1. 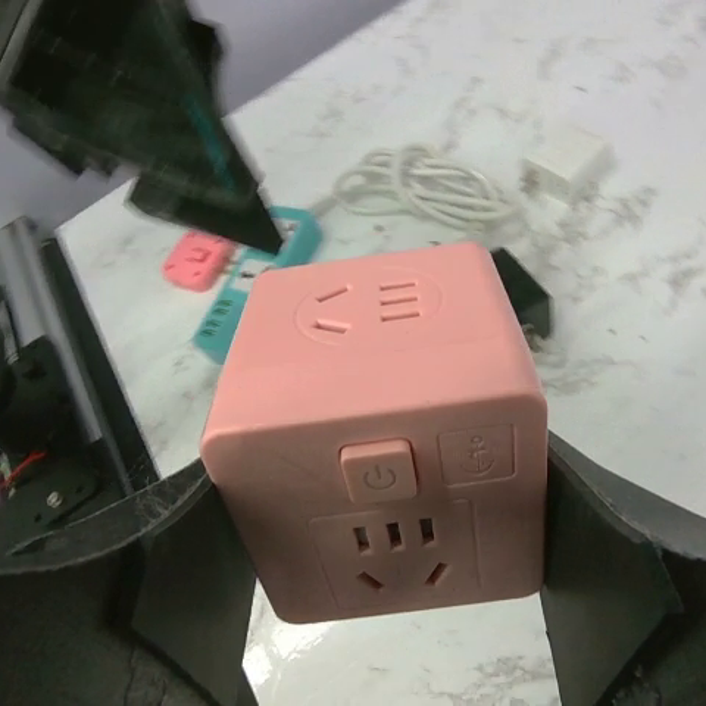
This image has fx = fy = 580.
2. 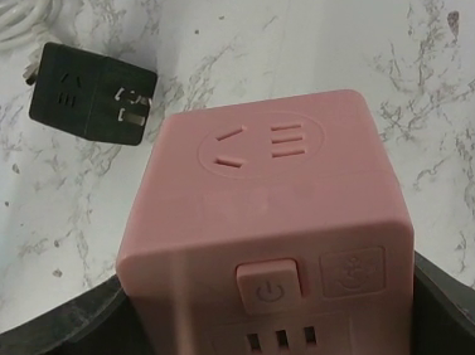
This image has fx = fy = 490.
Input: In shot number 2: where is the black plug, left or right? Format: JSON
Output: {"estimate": "left"}
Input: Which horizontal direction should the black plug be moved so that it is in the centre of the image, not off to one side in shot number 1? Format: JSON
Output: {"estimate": "left"}
